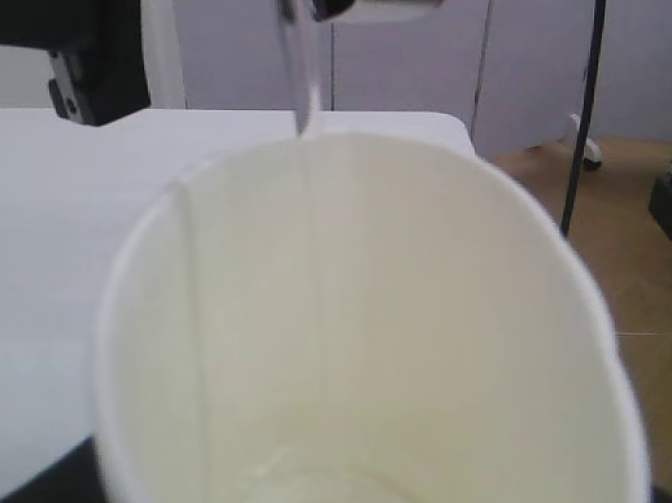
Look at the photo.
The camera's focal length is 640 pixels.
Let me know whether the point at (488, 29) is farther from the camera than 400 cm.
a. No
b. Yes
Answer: a.
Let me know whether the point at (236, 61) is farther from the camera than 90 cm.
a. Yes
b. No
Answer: a.
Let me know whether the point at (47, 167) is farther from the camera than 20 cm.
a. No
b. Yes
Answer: b.
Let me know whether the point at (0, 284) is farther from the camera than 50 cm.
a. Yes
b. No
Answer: b.
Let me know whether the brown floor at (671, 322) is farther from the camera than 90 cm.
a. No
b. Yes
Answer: b.
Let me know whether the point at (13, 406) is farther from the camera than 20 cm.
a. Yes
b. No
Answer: a.
